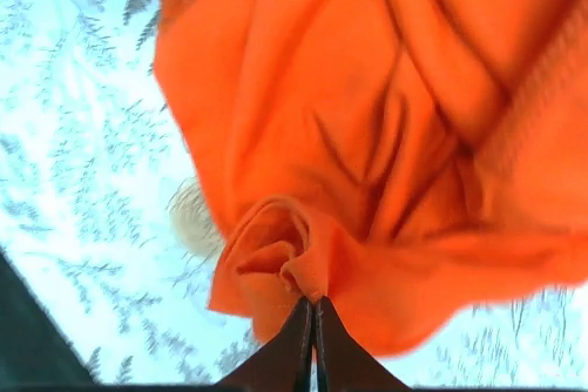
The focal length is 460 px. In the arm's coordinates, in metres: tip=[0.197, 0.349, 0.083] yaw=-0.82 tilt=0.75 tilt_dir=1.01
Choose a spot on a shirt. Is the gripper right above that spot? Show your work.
Shirt: at (412, 137)
Going straight down, the gripper lands at: (326, 293)
Offset right in the picture ~ 0.028 m
Offset up in the picture ~ 0.056 m
Picture right, in the arm's axes = (cos(yaw), sin(yaw)) = (cos(-0.82), sin(-0.82)) = (0.682, -0.731)
Picture up, in the arm's axes = (-sin(yaw), cos(yaw)) = (0.731, 0.682)
Move = offset right * picture right + offset up * picture up = 0.028 * (0.682, -0.731) + 0.056 * (0.731, 0.682) = (0.060, 0.018) m
Goal = tip + move = (0.197, 0.349) + (0.060, 0.018) = (0.257, 0.367) m
Distance to move = sqrt(0.060**2 + 0.018**2) = 0.063 m
Lined up (within 0.02 m)? 0.063 >= 0.02, so no
